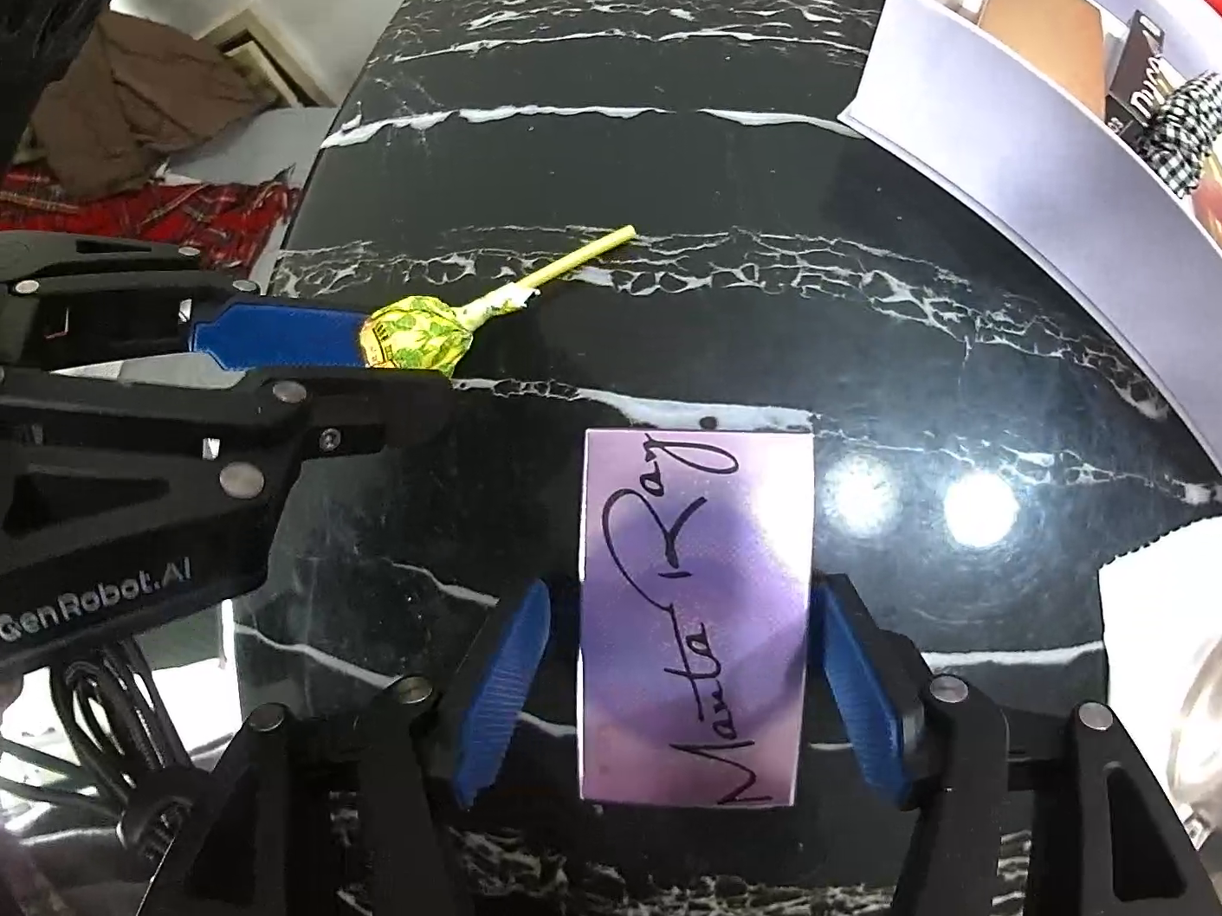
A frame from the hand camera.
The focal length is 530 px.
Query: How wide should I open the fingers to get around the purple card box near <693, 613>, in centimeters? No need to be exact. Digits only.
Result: 5
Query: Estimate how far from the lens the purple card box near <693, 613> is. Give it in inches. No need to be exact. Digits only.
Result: 4
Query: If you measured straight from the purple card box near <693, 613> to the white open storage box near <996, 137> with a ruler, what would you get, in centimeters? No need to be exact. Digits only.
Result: 14
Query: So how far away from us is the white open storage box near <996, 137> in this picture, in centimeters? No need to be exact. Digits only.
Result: 10
